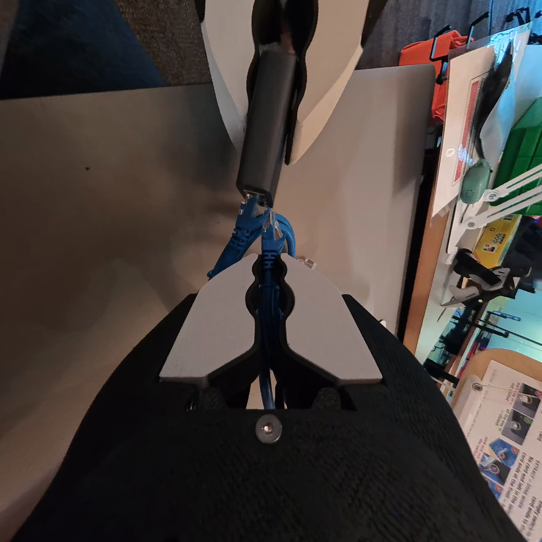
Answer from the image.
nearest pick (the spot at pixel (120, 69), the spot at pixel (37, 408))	The spot at pixel (37, 408).
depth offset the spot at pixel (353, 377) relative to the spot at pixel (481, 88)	-0.23 meters.
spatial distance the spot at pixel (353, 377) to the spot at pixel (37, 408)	0.18 meters.
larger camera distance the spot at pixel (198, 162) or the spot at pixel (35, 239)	The spot at pixel (198, 162).
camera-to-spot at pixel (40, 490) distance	0.14 meters.
